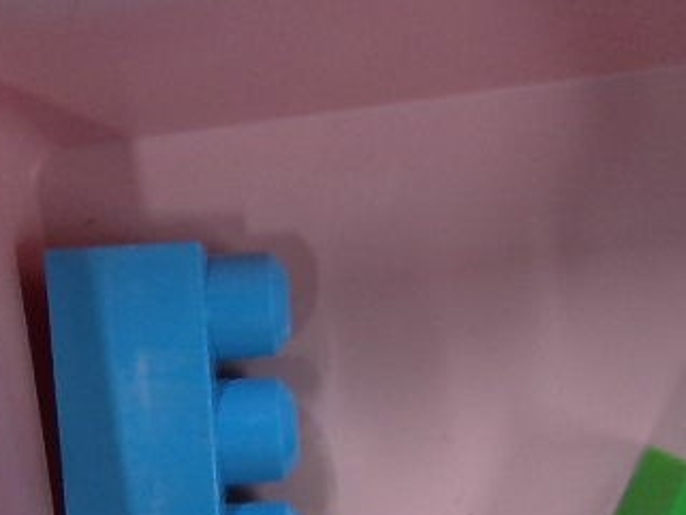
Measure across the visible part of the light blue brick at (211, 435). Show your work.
Actual span ≈ 5.8 cm
Edges: (58, 446), (297, 429)
Span in the image = √((297 − 58)² + (446 − 429)²) = 240 px
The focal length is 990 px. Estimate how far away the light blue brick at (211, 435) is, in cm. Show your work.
Depth = focal length × actual span ÷ span in the image = 990 × 5.8 ÷ 240 = 23.9 cm
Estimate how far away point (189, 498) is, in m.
0.24
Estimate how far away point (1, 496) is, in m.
0.21
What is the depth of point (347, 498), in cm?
27.5
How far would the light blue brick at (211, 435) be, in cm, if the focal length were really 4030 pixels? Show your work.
Depth = focal length × actual span ÷ span in the image = 4030 × 5.8 ÷ 240 = 97.4 cm
